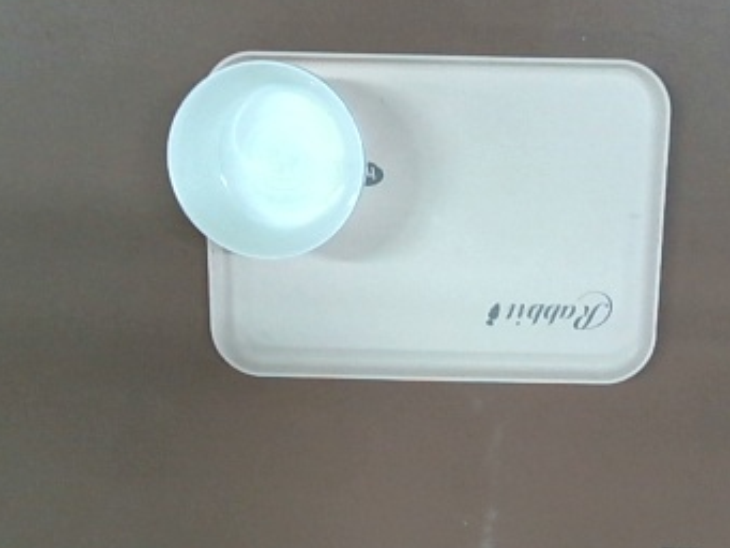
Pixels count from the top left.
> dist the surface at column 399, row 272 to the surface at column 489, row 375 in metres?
The estimated distance from the surface at column 489, row 375 to the surface at column 399, row 272 is 0.096 m.
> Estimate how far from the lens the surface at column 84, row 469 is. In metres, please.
The surface at column 84, row 469 lies at roughly 0.637 m from the camera.
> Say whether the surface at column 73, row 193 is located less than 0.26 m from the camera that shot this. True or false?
False.
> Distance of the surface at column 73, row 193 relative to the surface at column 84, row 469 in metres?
As the crow flies, the surface at column 84, row 469 to the surface at column 73, row 193 is 0.203 m.
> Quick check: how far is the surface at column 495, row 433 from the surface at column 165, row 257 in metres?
The direct distance between the surface at column 495, row 433 and the surface at column 165, row 257 works out to 0.261 m.
